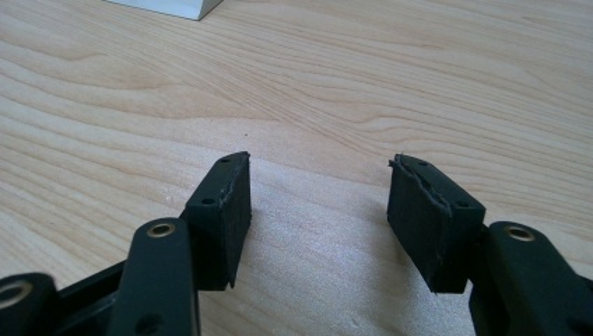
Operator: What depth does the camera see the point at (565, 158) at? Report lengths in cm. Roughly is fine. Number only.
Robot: 13
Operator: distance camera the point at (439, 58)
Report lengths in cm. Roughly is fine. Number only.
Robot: 17
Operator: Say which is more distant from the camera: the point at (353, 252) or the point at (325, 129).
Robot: point at (325, 129)
